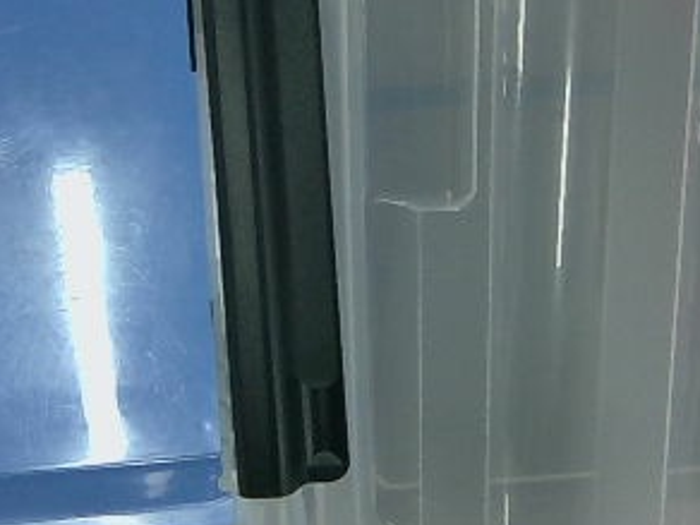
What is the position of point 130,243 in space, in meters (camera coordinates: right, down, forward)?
(-0.094, -0.008, 0.477)

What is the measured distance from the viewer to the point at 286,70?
305mm

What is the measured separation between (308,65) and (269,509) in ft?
0.42

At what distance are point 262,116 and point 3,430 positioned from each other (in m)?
0.25

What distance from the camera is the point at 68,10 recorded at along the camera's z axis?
0.46m

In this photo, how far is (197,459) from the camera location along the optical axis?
0.49 metres

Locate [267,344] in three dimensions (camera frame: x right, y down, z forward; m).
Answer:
(-0.023, 0.022, 0.310)

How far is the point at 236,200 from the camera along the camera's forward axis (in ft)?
1.00

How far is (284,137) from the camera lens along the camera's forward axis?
0.31 metres

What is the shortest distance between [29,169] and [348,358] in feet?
0.68

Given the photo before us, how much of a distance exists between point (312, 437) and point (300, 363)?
0.02 m

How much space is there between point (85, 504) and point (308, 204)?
0.23 meters

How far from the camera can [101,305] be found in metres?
0.48

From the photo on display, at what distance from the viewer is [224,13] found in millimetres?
297

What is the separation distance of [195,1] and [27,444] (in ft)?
0.86

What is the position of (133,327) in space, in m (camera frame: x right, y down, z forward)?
(-0.094, 0.028, 0.483)

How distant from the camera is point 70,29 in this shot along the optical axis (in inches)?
18.16

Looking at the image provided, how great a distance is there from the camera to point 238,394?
308 mm
